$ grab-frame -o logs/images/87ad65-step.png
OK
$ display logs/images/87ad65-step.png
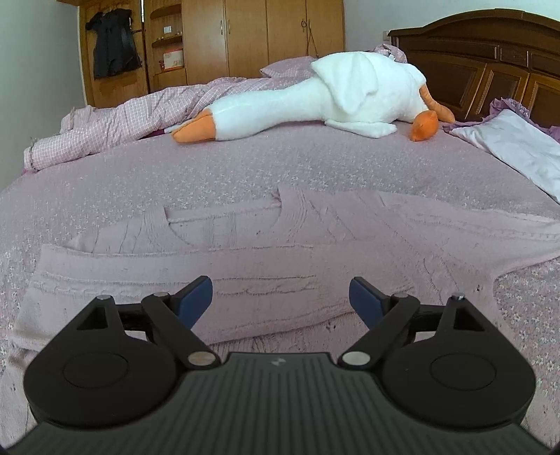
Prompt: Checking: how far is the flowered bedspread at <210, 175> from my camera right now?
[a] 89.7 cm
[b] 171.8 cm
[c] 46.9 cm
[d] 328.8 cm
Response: c

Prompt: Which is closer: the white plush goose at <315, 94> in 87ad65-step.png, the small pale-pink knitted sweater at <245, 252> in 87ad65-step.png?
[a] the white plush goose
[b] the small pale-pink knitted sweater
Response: b

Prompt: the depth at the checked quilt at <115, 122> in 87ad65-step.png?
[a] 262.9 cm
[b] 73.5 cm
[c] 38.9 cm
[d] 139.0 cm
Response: b

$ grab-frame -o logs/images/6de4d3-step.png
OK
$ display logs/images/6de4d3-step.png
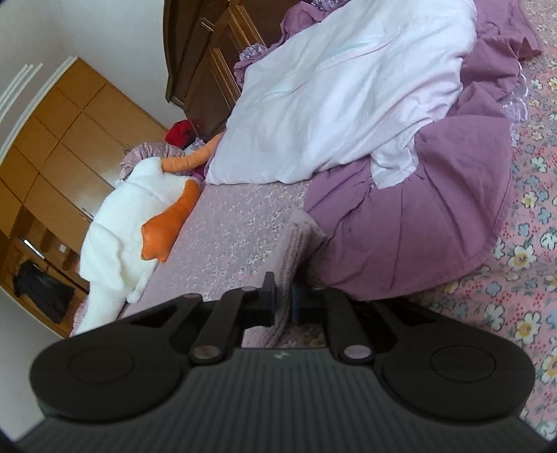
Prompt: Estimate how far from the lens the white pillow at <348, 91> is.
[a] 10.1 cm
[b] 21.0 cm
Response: b

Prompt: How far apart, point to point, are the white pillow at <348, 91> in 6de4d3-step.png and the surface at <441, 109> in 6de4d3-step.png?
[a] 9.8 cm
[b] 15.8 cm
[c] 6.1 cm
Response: a

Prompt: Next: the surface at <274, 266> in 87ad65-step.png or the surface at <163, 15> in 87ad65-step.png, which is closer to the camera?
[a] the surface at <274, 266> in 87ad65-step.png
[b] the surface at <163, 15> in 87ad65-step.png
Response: a

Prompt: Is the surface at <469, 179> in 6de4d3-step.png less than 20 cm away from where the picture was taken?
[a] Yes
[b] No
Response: a

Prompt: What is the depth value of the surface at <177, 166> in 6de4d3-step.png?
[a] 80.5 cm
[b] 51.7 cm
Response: a

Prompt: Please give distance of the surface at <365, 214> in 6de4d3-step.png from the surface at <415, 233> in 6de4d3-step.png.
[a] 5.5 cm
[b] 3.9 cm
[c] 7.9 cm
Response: b

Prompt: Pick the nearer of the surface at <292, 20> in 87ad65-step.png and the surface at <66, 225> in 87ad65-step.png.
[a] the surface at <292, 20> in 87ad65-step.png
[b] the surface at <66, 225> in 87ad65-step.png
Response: b

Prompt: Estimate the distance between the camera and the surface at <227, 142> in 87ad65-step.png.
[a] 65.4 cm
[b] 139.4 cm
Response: a

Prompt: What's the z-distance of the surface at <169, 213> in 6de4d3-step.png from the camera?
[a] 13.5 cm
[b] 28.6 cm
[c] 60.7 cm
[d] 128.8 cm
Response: c

